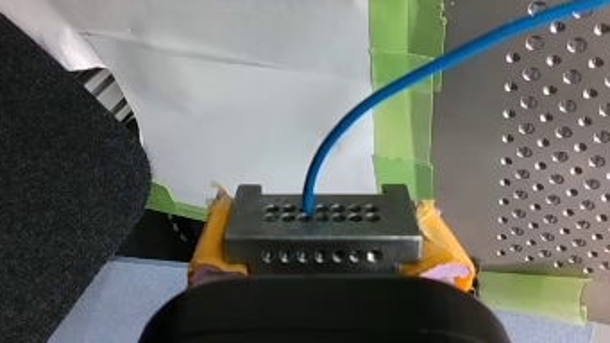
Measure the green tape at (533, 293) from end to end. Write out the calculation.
Real size ~ 7.6 cm
Endpoints: (480, 294), (582, 301)
Size in the image = sqrt((582 - 480)**2 + (301 - 294)**2) = 102 px
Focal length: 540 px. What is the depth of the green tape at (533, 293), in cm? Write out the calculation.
Distance from the camera = focal length * real size / size in the image = 540 * 7.6 / 102 = 40.2 cm
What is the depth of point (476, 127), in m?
0.34
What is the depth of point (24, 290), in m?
0.45
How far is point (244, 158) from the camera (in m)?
0.47
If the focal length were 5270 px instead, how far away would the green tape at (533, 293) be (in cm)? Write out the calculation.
Distance from the camera = focal length * real size / size in the image = 5270 * 7.6 / 102 = 392.7 cm
